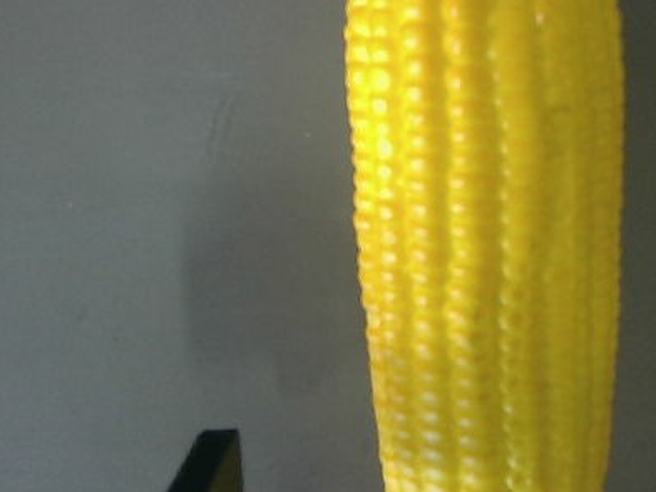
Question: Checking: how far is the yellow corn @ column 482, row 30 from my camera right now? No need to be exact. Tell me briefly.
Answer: Depth: 12 cm.

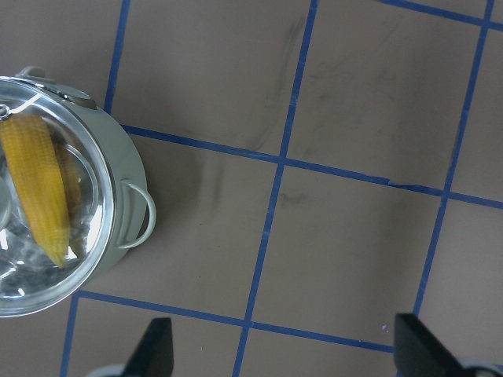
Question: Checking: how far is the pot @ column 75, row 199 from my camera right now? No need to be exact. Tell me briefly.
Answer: Depth: 44 cm.

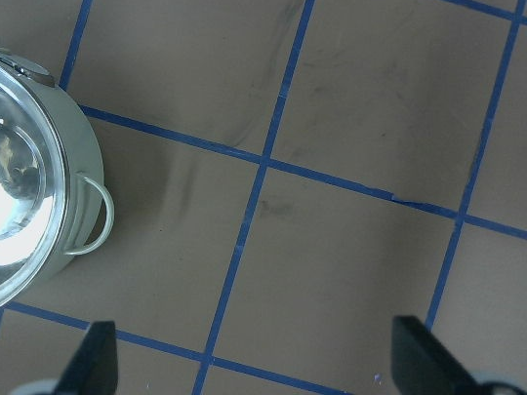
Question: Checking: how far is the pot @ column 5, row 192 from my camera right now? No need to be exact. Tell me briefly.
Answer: Depth: 44 cm.

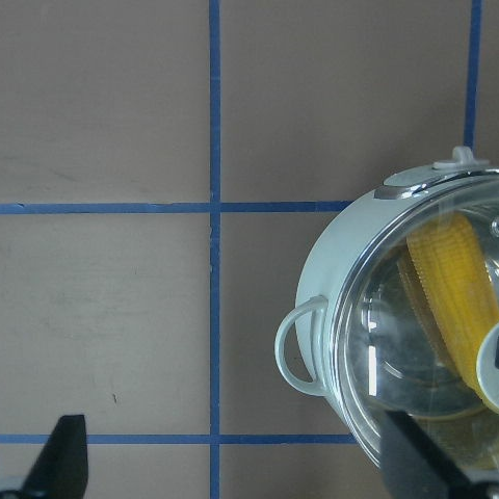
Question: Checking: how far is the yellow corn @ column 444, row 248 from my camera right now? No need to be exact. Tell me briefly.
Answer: Depth: 37 cm.

